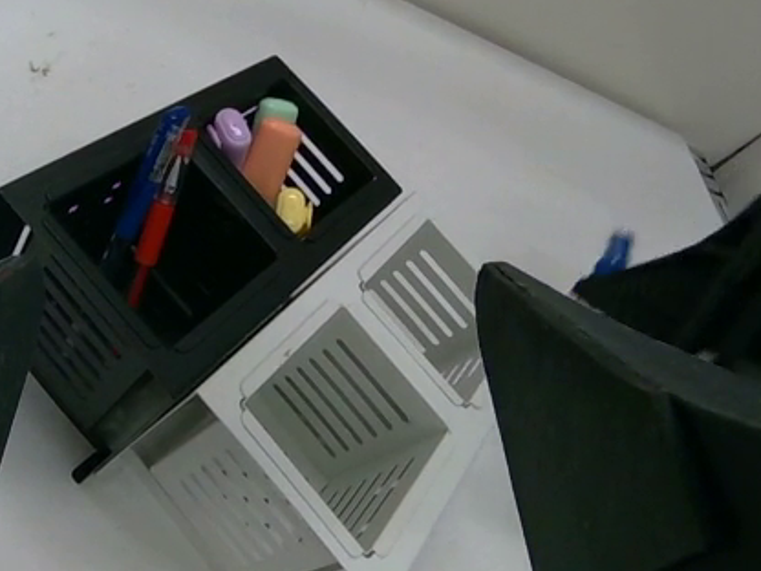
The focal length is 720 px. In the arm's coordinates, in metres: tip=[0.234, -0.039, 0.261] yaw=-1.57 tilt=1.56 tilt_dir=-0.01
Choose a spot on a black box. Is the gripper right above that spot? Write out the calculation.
Black box: pixel (116, 363)
Spot straight below the gripper: (2, 532)
Gap right in the picture ≈ 0.014 m
Gap up in the picture ≈ 0.045 m
Picture right, in the arm's axes = (cos(yaw), sin(yaw)) = (cos(-1.57), sin(-1.57)) = (0.001, -1.000)
Picture up, in the arm's axes = (-sin(yaw), cos(yaw)) = (1.000, 0.001)
Move = gap right × picture right + gap up × picture up = 0.014 × (0.001, -1.000) + 0.045 × (1.000, 0.001) = (0.045, -0.014) m
Goal = tip + move = (0.234, -0.039) + (0.045, -0.014) = (0.279, -0.053) m
Length of the move = √(0.045² + (-0.014)²) = 0.047 m
Lined up (within 0.02 m)? 0.047 ≥ 0.02, so no
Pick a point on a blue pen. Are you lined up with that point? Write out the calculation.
Blue pen: pixel (152, 165)
Spot straight below the gripper: (2, 532)
Gap right in the picture ≈ 0.008 m
Gap up in the picture ≈ 0.125 m
Picture right, in the arm's axes = (cos(yaw), sin(yaw)) = (cos(-1.57), sin(-1.57)) = (0.001, -1.000)
Picture up, in the arm's axes = (-sin(yaw), cos(yaw)) = (1.000, 0.001)
Move = gap right × picture right + gap up × picture up = 0.008 × (0.001, -1.000) + 0.125 × (1.000, 0.001) = (0.125, -0.008) m
Goal = tip + move = (0.234, -0.039) + (0.125, -0.008) = (0.359, -0.047) m
Length of the move = √(0.125² + (-0.008)²) = 0.125 m
Lined up (within 0.02 m)? 0.125 ≥ 0.02, so no
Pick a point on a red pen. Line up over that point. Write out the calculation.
Red pen: pixel (161, 215)
Spot straight below the gripper: (2, 532)
Gap right in the picture ≈ 0.020 m
Gap up in the picture ≈ 0.114 m
Picture right, in the arm's axes = (cos(yaw), sin(yaw)) = (cos(-1.57), sin(-1.57)) = (0.001, -1.000)
Picture up, in the arm's axes = (-sin(yaw), cos(yaw)) = (1.000, 0.001)
Move = gap right × picture right + gap up × picture up = 0.020 × (0.001, -1.000) + 0.114 × (1.000, 0.001) = (0.114, -0.020) m
Goal = tip + move = (0.234, -0.039) + (0.114, -0.020) = (0.348, -0.059) m
Length of the move = √(0.114² + (-0.020)²) = 0.116 m
Lined up before the move (within 0.02 m)? 0.116 ≥ 0.02, so no
